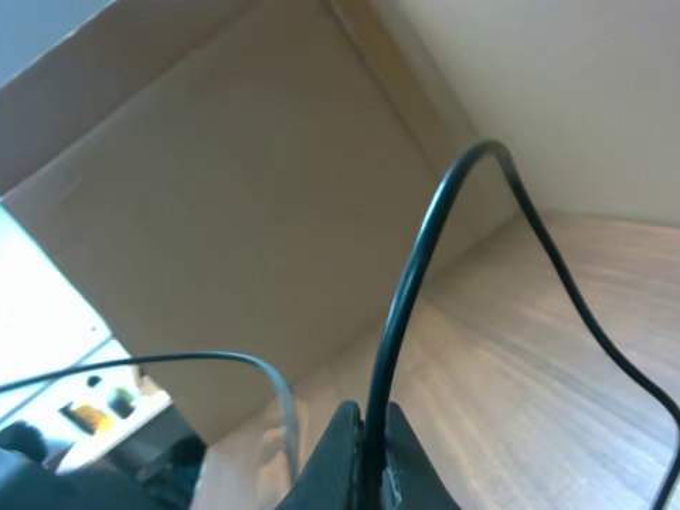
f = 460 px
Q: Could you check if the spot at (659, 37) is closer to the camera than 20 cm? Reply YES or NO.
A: NO
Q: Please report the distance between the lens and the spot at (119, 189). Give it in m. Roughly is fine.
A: 0.86 m
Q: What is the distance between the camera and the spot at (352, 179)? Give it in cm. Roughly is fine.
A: 87 cm
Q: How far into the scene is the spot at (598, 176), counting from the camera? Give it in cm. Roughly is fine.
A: 62 cm
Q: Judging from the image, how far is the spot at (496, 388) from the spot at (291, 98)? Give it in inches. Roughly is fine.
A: 24 in
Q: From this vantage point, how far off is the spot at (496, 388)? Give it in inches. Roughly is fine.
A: 20 in
